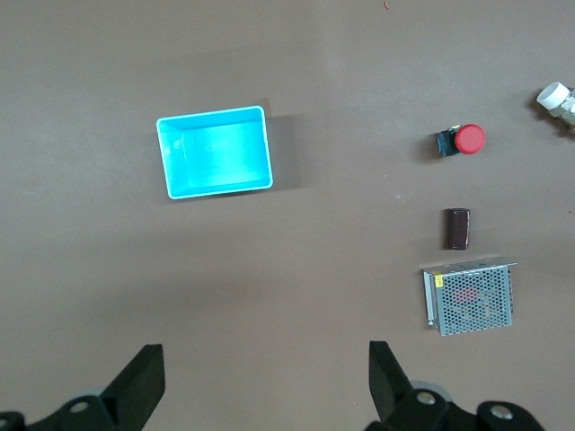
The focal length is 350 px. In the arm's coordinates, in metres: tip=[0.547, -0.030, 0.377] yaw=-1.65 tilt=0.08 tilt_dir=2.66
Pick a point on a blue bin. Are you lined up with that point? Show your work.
Blue bin: at (214, 152)
Where the gripper would land: (291, 218)
Gap right in the picture ≈ -0.117 m
Gap up in the picture ≈ 0.104 m
Picture right, in the arm's axes = (cos(yaw), sin(yaw)) = (cos(-1.65), sin(-1.65)) = (-0.079, -0.997)
Picture up, in the arm's axes = (-sin(yaw), cos(yaw)) = (0.997, -0.079)
Move = gap right × picture right + gap up × picture up = -0.117 × (-0.079, -0.997) + 0.104 × (0.997, -0.079) = (0.113, 0.108) m
Goal = tip + move = (0.547, -0.030) + (0.113, 0.108) = (0.660, 0.078) m
Length of the move = √(0.113² + 0.108²) = 0.156 m
Lined up (within 0.02 m)? 0.156 ≥ 0.02, so no
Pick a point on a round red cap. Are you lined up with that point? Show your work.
Round red cap: at (470, 136)
Where the gripper would land: (291, 218)
Gap right in the picture ≈ 0.238 m
Gap up in the picture ≈ 0.116 m
Picture right, in the arm's axes = (cos(yaw), sin(yaw)) = (cos(-1.65), sin(-1.65)) = (-0.079, -0.997)
Picture up, in the arm's axes = (-sin(yaw), cos(yaw)) = (0.997, -0.079)
Move = gap right × picture right + gap up × picture up = 0.238 × (-0.079, -0.997) + 0.116 × (0.997, -0.079) = (0.097, -0.246) m
Goal = tip + move = (0.547, -0.030) + (0.097, -0.246) = (0.644, -0.276) m
Length of the move = √(0.097² + (-0.246)²) = 0.264 m
Lined up (within 0.02 m)? 0.264 ≥ 0.02, so no
